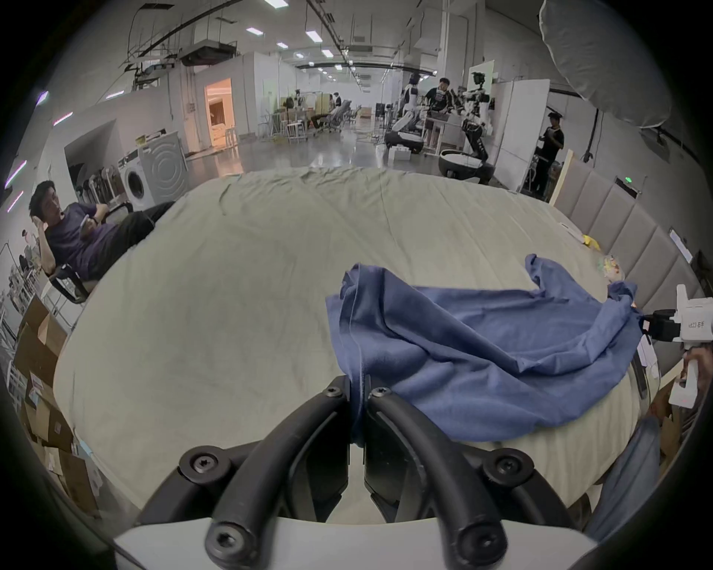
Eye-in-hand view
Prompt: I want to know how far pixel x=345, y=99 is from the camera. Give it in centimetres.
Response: Approx. 467.9 cm

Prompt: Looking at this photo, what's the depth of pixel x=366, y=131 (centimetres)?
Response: Approx. 478.4 cm

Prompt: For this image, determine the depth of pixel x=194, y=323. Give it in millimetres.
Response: Approx. 283 mm

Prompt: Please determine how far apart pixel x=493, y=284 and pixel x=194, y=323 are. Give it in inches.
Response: Approx. 22.0 in

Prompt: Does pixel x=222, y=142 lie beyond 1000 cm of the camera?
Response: No

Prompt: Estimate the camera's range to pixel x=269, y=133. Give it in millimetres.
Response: Approx. 4810 mm

